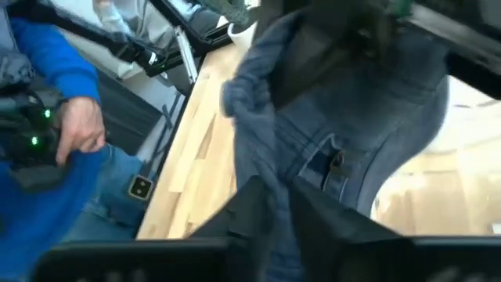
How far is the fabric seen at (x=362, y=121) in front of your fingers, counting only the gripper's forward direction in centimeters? approximately 3.4 cm
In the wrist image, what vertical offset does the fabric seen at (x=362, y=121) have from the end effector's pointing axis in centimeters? up by 1.9 cm
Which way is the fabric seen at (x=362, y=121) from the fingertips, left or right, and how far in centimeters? right by 4.7 cm
